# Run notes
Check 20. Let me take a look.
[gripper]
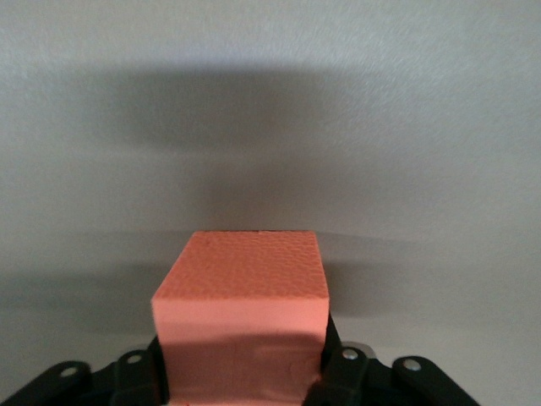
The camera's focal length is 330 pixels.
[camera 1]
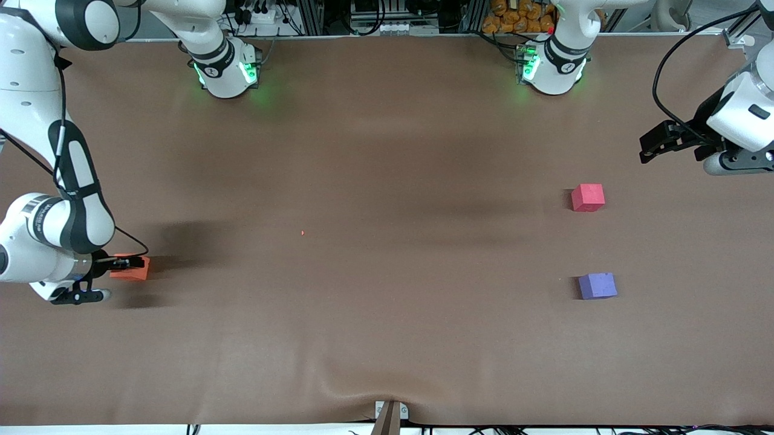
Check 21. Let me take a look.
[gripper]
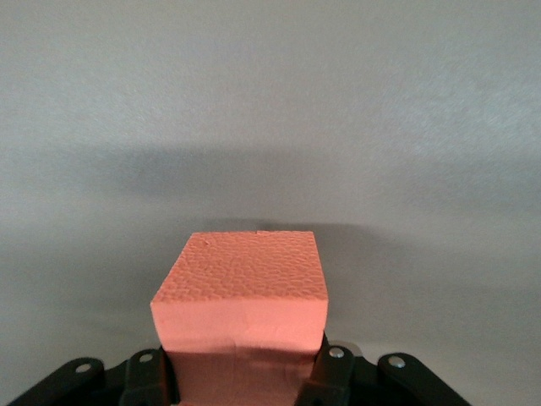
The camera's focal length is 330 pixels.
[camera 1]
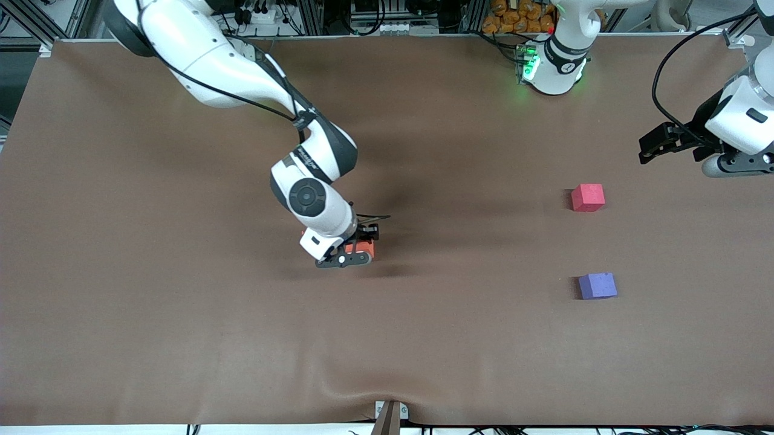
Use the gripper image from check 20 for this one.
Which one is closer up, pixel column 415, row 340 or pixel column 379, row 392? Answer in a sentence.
Of the two, pixel column 415, row 340 and pixel column 379, row 392, the one nearest the camera is pixel column 379, row 392.
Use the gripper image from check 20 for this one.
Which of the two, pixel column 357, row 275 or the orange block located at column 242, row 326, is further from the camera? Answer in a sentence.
When pixel column 357, row 275 and the orange block located at column 242, row 326 are compared by camera distance, the farther is pixel column 357, row 275.
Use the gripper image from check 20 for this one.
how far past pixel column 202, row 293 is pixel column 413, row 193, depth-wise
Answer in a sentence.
The distance from the camera to pixel column 413, row 193 exceeds that to pixel column 202, row 293 by 32 millimeters.
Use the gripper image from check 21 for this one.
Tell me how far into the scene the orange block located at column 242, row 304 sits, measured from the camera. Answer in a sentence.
The orange block located at column 242, row 304 has a depth from the camera of 111 millimeters.
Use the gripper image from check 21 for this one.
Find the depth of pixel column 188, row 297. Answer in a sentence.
The distance from the camera to pixel column 188, row 297 is 111 millimeters.
